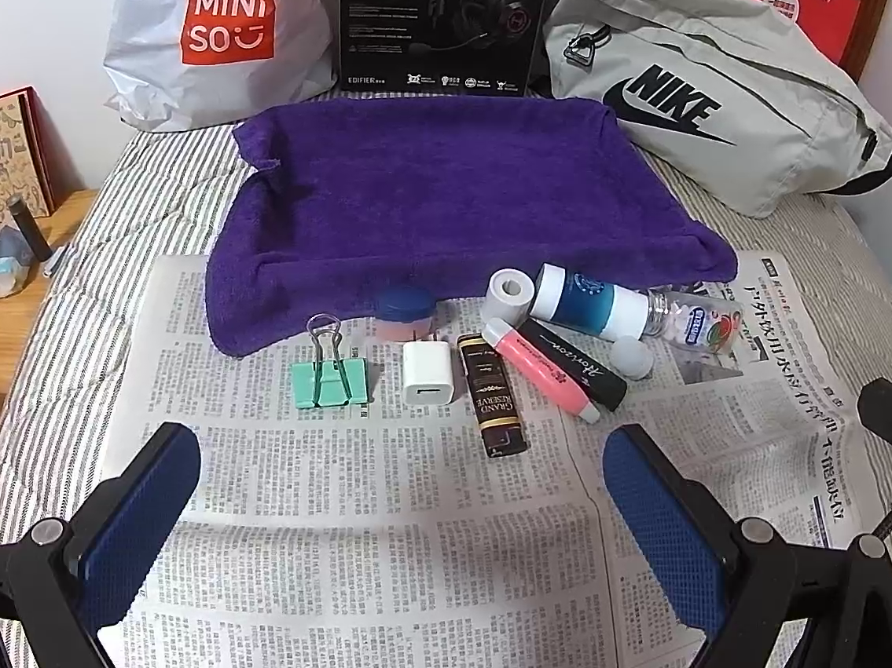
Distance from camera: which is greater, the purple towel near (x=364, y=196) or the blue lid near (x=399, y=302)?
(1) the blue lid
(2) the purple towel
(2) the purple towel
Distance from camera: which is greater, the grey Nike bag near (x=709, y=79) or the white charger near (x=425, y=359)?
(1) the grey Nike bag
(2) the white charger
(1) the grey Nike bag
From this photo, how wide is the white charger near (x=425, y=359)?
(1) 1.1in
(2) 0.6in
(1) 1.1in
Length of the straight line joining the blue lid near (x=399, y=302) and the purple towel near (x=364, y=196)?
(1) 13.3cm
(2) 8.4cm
(1) 13.3cm
